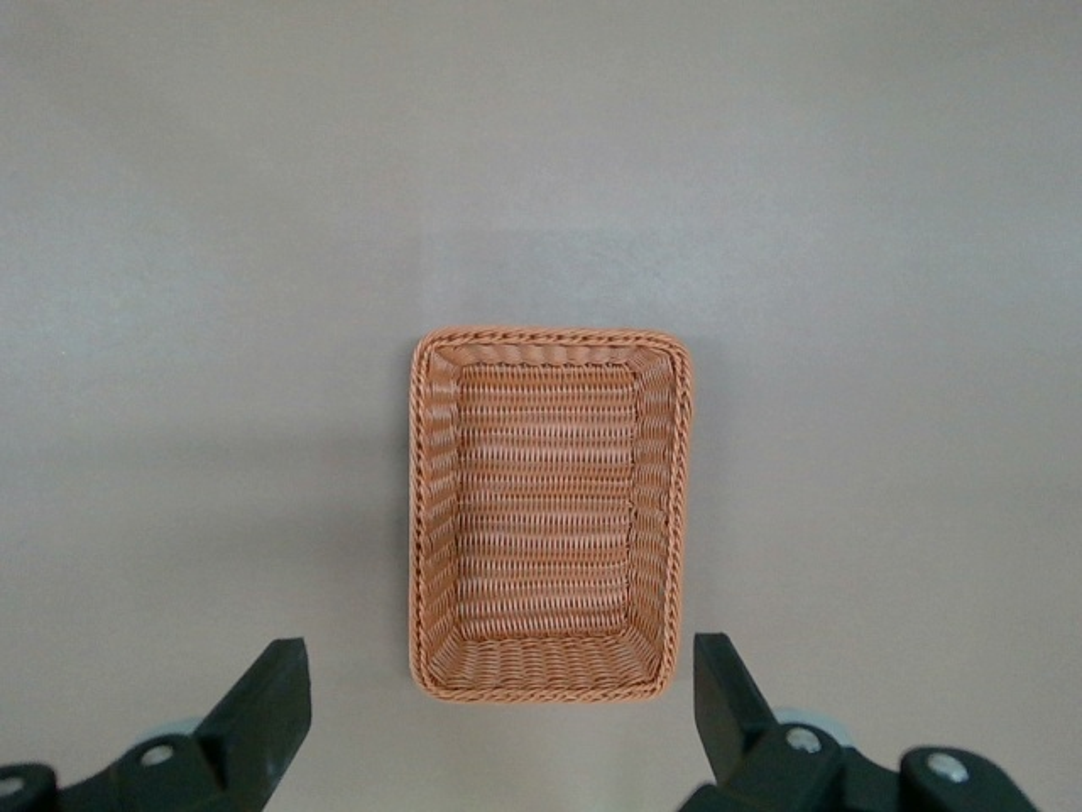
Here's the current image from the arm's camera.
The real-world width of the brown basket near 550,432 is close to 240 millimetres.
